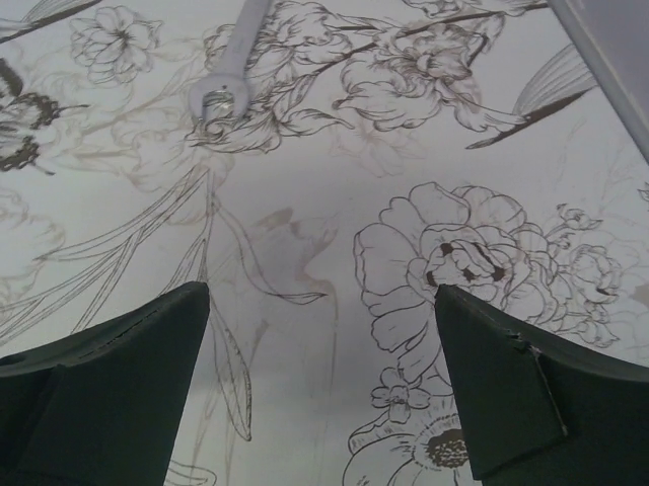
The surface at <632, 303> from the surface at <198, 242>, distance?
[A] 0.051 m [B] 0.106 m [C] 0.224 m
[C] 0.224 m
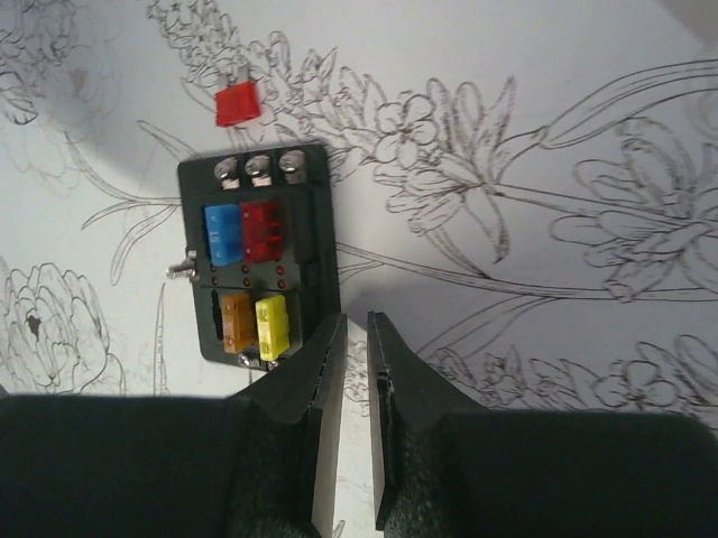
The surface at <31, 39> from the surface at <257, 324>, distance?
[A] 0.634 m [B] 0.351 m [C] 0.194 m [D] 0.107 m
[C] 0.194 m
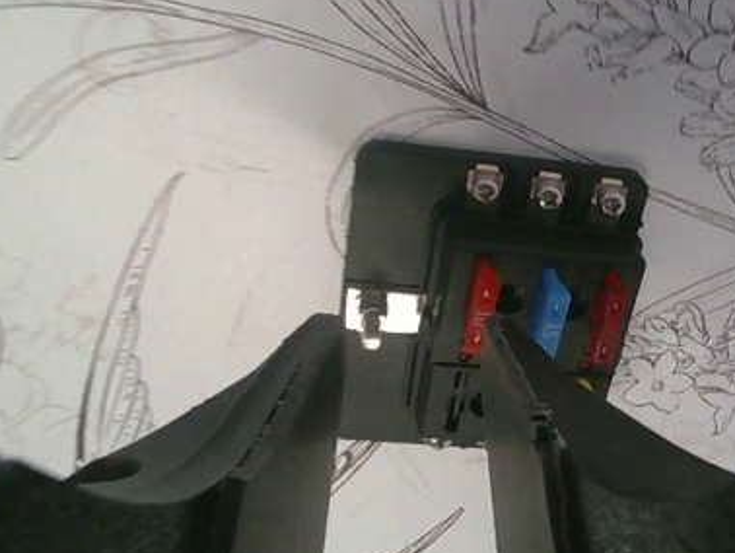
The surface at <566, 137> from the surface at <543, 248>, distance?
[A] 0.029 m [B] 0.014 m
[A] 0.029 m
